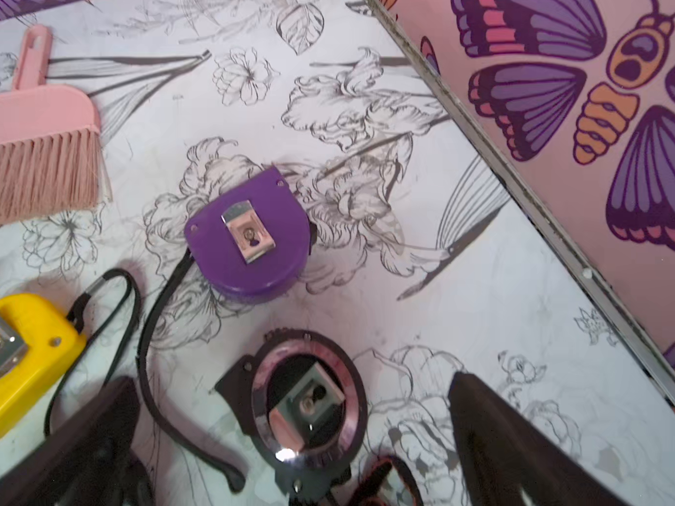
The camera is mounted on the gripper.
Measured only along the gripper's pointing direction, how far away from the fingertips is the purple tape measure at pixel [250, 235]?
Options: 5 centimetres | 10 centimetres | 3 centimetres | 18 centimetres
10 centimetres

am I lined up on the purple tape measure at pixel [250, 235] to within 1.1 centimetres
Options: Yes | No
No

